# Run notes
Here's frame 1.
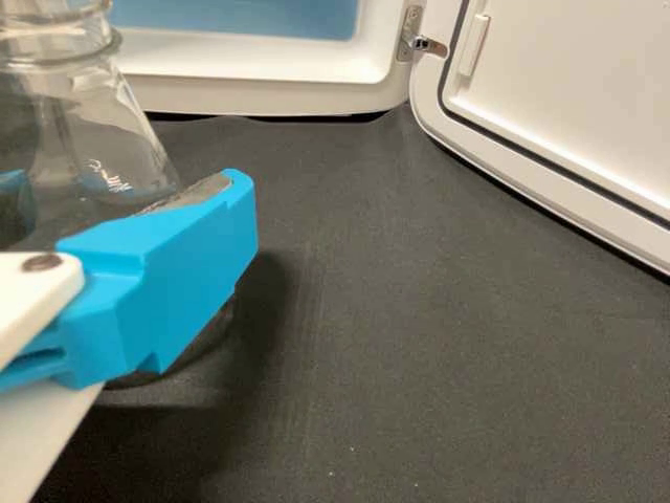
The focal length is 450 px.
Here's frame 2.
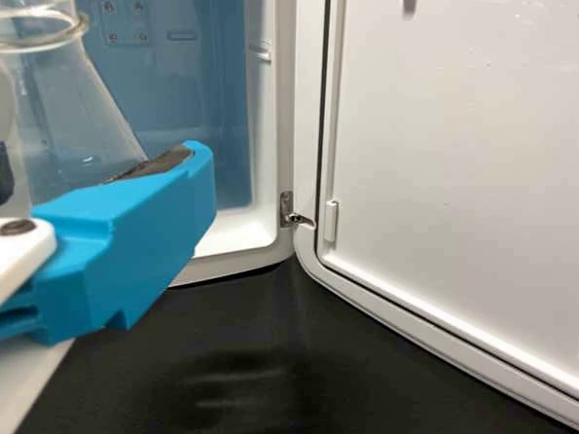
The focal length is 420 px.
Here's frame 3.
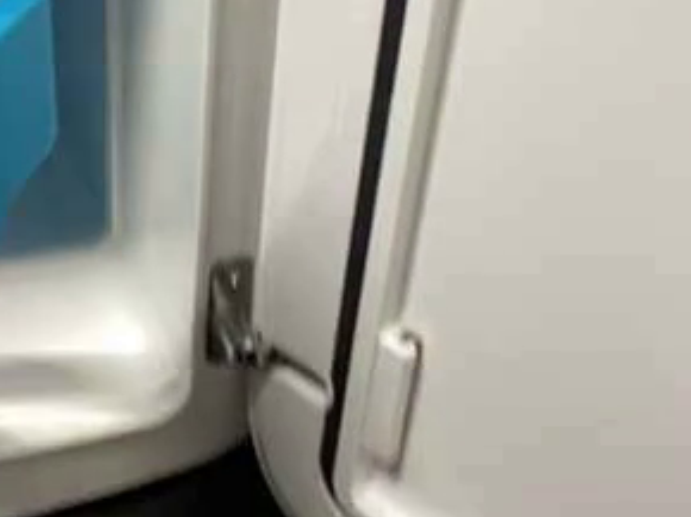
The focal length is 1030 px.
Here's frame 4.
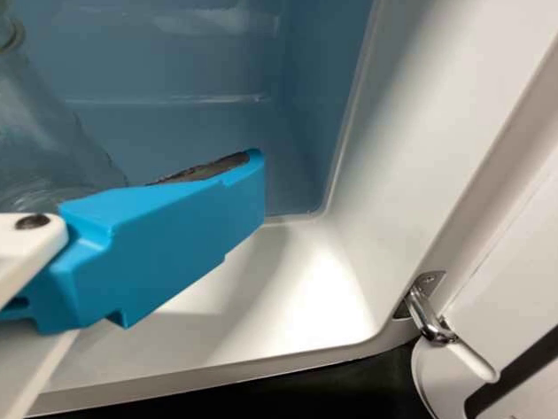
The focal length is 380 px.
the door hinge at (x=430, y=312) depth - 16 centimeters
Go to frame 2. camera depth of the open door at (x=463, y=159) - 25 centimeters
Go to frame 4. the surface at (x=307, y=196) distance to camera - 24 centimeters
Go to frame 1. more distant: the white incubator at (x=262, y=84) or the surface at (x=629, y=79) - The white incubator at (x=262, y=84)
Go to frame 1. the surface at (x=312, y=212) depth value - 25 centimeters
